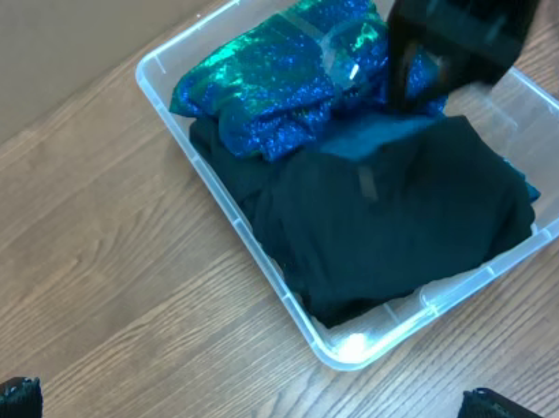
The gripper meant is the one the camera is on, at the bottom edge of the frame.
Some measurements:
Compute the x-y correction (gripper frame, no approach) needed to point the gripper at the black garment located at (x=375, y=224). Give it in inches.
Right 3.8 in; down 2.6 in
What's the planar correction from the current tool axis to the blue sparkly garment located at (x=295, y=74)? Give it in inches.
Right 1.5 in; up 1.4 in
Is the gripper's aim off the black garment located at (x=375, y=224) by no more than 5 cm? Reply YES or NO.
NO
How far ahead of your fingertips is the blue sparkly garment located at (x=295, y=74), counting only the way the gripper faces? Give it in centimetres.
About 36.1 cm
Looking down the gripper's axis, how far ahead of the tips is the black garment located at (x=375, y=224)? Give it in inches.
About 9.9 in
